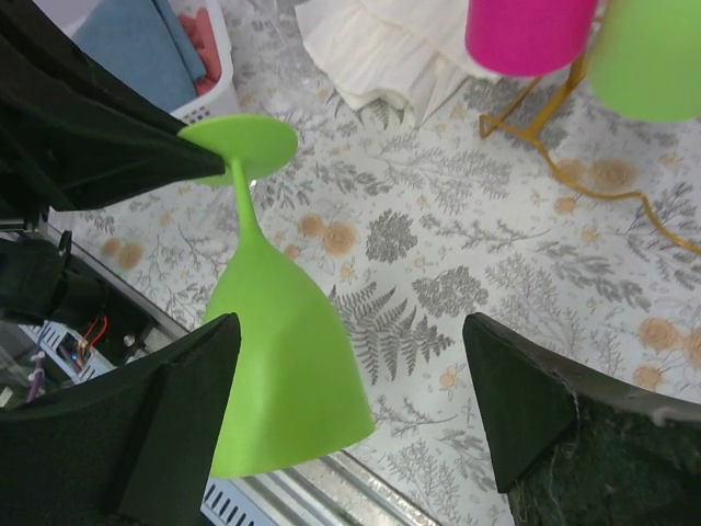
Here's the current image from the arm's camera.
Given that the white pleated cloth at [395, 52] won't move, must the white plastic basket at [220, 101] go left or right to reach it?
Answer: right
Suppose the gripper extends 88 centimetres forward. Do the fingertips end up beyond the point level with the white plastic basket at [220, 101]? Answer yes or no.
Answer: yes
